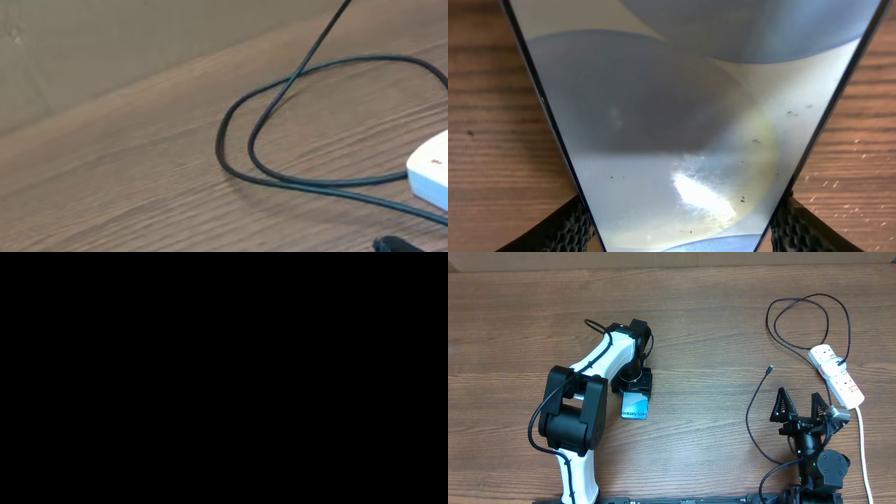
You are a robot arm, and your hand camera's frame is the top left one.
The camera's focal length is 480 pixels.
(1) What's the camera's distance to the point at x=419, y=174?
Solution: Roughly 32.6 cm from the viewpoint.
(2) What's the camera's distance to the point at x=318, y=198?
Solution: Roughly 36.5 cm from the viewpoint.
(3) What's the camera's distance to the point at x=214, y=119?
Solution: Roughly 49.6 cm from the viewpoint.
